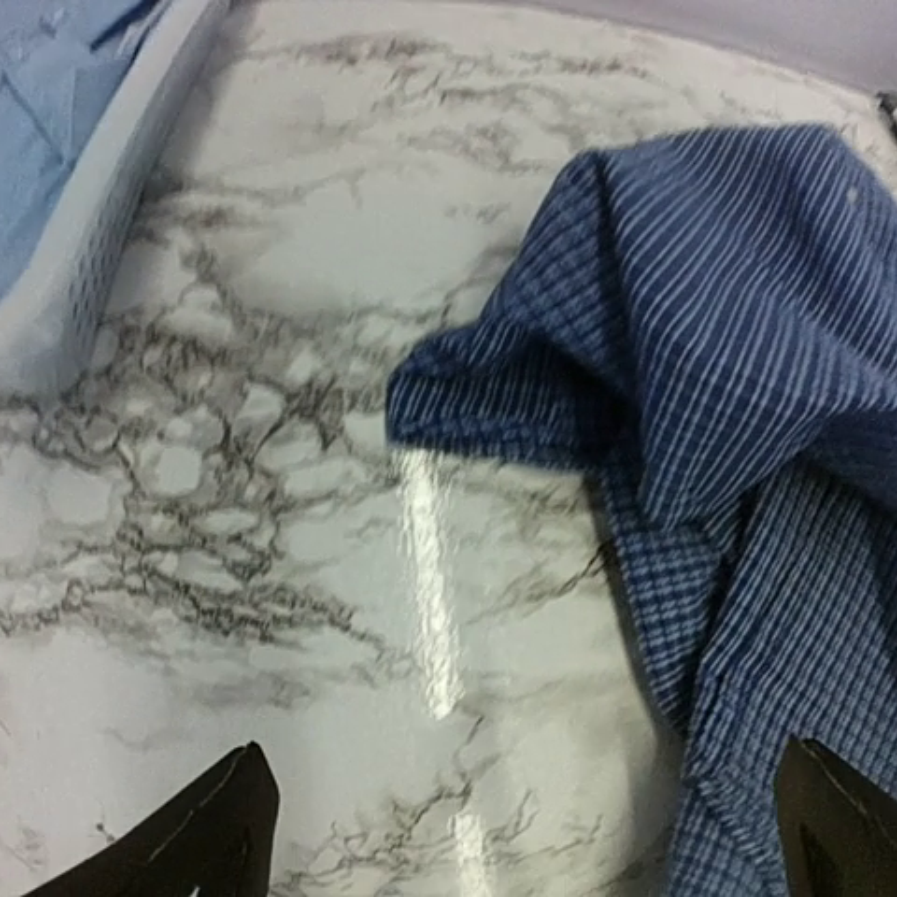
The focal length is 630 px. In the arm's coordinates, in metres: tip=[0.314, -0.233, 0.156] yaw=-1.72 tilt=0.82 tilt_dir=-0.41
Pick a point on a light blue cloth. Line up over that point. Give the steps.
Light blue cloth: pixel (36, 85)
Spot straight below the gripper: (426, 731)
Gap right in the image ≈ -0.222 m
Gap up in the image ≈ 0.266 m
Image right, in the arm's axes = (cos(yaw), sin(yaw)) = (cos(-1.72), sin(-1.72)) = (-0.149, -0.989)
Image up, in the arm's axes = (-sin(yaw), cos(yaw)) = (0.989, -0.149)
Move = gap right * image right + gap up * image up = -0.222 * (-0.149, -0.989) + 0.266 * (0.989, -0.149) = (0.296, 0.180) m
Target = tip + move = (0.314, -0.233) + (0.296, 0.180) = (0.610, -0.053) m
Length of the move = sqrt(0.296^2 + 0.180^2) = 0.346 m
Lined up before moving (within 0.02 m)? 0.346 >= 0.02, so no
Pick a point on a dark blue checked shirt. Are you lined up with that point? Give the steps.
Dark blue checked shirt: pixel (718, 327)
Spot straight below the gripper: (426, 731)
Gap right in the image ≈ 0.084 m
Gap up in the image ≈ 0.131 m
Image right, in the arm's axes = (cos(yaw), sin(yaw)) = (cos(-1.72), sin(-1.72)) = (-0.149, -0.989)
Image up, in the arm's axes = (-sin(yaw), cos(yaw)) = (0.989, -0.149)
Move = gap right * image right + gap up * image up = 0.084 * (-0.149, -0.989) + 0.131 * (0.989, -0.149) = (0.117, -0.103) m
Target = tip + move = (0.314, -0.233) + (0.117, -0.103) = (0.431, -0.336) m
Length of the move = sqrt(0.117^2 + (-0.103)^2) = 0.156 m
Lined up (within 0.02 m)? 0.156 >= 0.02, so no
